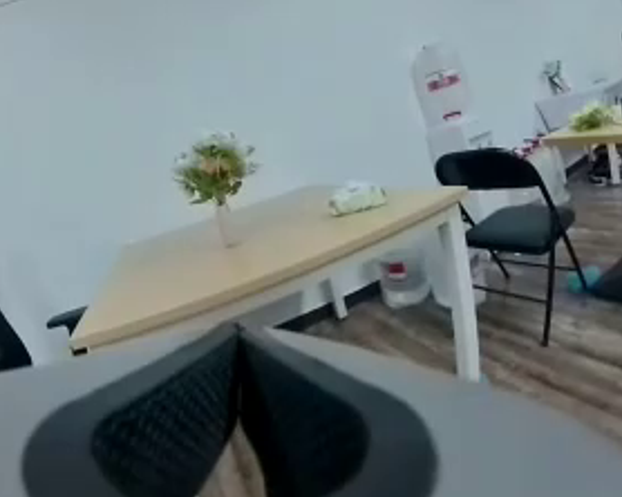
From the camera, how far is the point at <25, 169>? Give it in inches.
46.7 inches

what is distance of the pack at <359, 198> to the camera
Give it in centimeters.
94.4 centimeters

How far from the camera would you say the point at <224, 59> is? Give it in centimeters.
145.3 centimeters

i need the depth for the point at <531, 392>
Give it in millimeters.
1077 millimeters

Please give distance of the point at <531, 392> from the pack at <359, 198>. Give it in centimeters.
89.2 centimeters

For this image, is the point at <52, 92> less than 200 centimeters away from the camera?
yes

